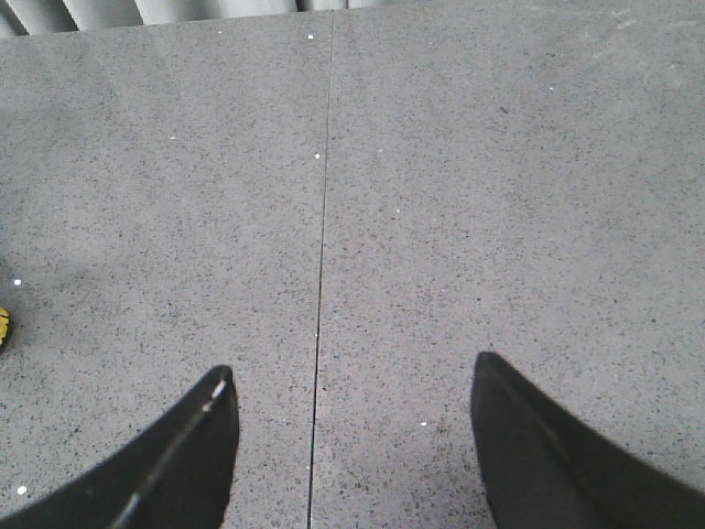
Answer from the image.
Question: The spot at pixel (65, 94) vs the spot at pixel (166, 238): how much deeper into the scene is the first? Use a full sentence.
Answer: The depth gap between the spot at pixel (166, 238) and the farther spot at pixel (65, 94) is 12.7 cm.

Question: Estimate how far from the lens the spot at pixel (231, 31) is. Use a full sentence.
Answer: Judging by eye, the spot at pixel (231, 31) is 62.3 cm from the camera.

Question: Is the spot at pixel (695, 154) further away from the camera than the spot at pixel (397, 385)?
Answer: Yes

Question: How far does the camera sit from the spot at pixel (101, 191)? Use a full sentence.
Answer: From the viewpoint of this photo, the spot at pixel (101, 191) is 49.9 cm away.

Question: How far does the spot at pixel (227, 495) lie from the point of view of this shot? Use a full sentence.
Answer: The spot at pixel (227, 495) lies at roughly 10.3 cm from the camera.

